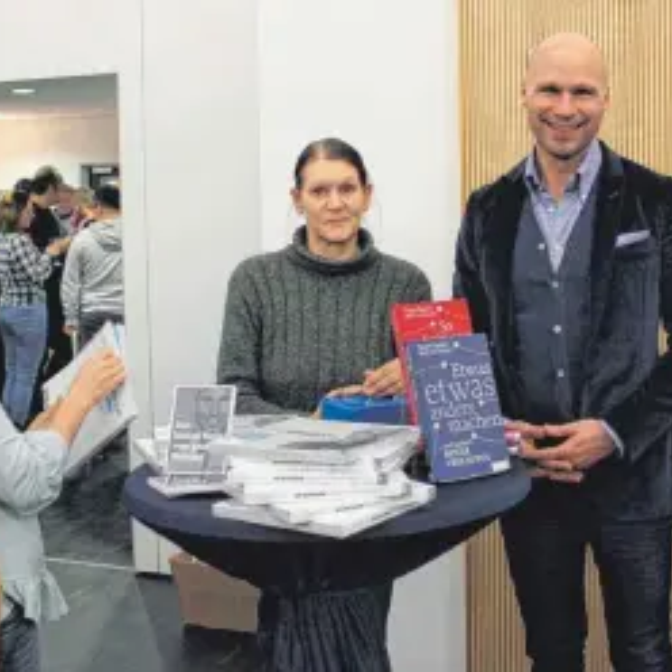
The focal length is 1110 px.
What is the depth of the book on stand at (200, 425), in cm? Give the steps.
Endpoints: (206, 384), (194, 475)
Physical size ≈ 15.6 cm
Size in the image = √((206 - 194)² + (475 - 384)²) = 92 px
Depth = focal length · physical size / size in the image = 1110 · 15.6 / 92 = 188.2 cm
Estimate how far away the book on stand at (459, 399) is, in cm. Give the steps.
Endpoints: (443, 337), (471, 480)
Physical size ≈ 25.2 cm
Size in the image = √((471 - 443)² + (480 - 337)²) = 146 px
Depth = focal length · physical size / size in the image = 1110 · 25.2 / 146 = 191.6 cm
